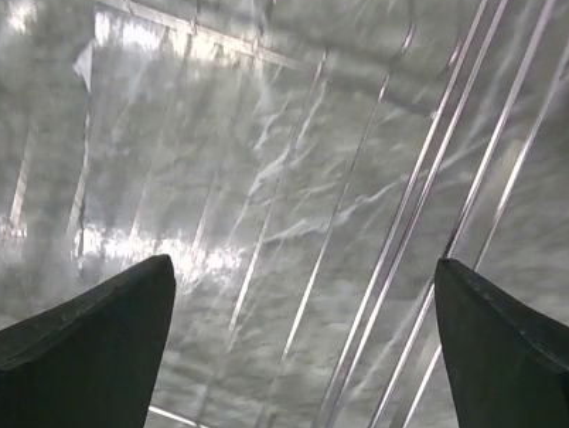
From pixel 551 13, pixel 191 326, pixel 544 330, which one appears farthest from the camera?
pixel 191 326

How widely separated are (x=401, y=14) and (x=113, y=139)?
0.16 metres

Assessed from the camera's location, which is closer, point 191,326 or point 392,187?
point 392,187

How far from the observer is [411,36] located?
0.876 feet

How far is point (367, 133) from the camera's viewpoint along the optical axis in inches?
11.03

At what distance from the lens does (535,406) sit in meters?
0.08

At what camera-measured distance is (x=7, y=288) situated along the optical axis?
0.32 m

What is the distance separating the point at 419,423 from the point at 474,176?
144 mm

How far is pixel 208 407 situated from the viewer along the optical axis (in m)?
0.33

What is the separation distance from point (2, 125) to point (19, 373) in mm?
255

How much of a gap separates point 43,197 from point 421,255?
205mm

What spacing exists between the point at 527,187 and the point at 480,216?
2.8 centimetres

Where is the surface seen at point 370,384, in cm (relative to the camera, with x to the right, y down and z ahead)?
(4.8, 9.6, 31.2)

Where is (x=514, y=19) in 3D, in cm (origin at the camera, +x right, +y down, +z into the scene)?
(11.1, -9.4, 26.0)

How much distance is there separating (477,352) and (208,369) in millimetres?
233

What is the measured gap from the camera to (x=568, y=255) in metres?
0.28

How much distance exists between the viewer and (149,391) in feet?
0.44

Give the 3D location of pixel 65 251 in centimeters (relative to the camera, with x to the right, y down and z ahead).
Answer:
(-11.9, 2.0, 31.2)

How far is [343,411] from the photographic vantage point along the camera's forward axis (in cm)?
31.7

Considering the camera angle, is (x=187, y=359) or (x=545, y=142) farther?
(x=187, y=359)

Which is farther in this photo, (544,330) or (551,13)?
(551,13)

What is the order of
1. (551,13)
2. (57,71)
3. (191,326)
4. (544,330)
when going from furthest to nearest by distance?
(191,326) → (57,71) → (551,13) → (544,330)

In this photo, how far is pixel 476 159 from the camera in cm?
27.7
